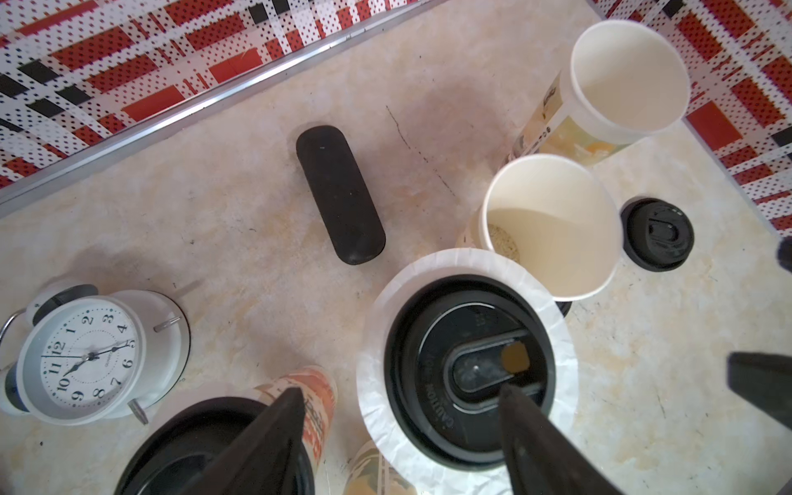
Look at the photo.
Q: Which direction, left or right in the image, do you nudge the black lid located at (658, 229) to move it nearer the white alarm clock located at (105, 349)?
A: left
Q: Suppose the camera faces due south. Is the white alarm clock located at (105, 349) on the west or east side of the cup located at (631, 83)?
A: east
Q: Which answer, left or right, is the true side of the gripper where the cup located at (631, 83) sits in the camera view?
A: right
